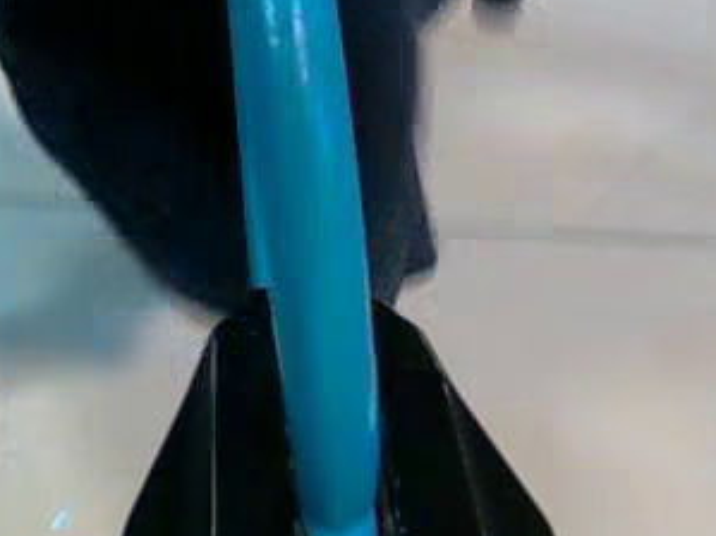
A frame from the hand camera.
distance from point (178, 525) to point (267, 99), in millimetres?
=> Somewhere around 32 mm.
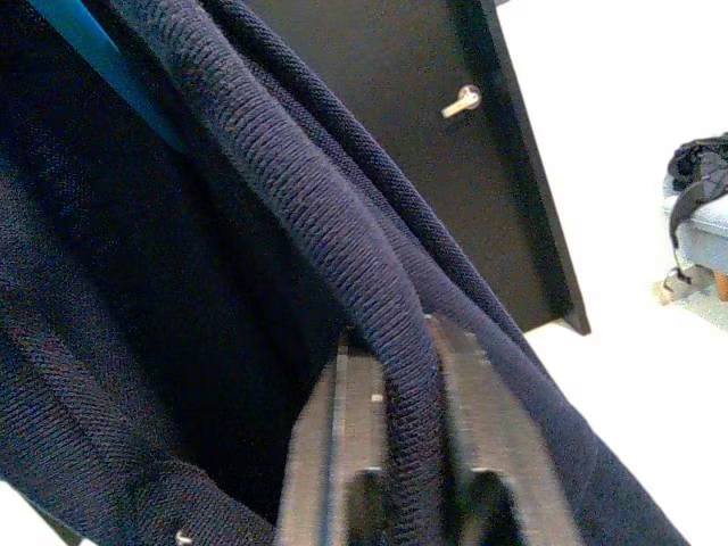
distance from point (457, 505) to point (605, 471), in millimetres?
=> Somewhere around 63 mm.
